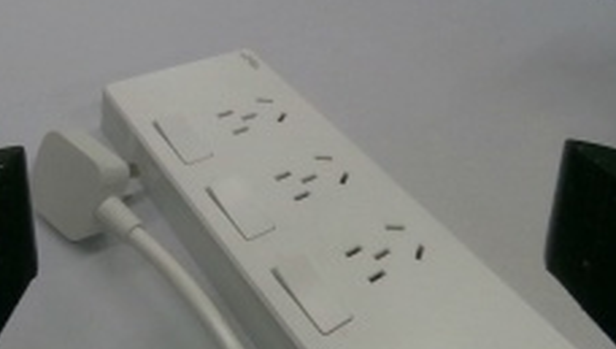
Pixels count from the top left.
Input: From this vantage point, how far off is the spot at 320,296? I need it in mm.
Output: 207 millimetres
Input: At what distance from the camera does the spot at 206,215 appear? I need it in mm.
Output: 220 millimetres
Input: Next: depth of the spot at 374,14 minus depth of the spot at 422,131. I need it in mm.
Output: 84 millimetres
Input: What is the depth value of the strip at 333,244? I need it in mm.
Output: 226 millimetres
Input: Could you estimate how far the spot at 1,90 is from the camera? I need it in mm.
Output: 277 millimetres
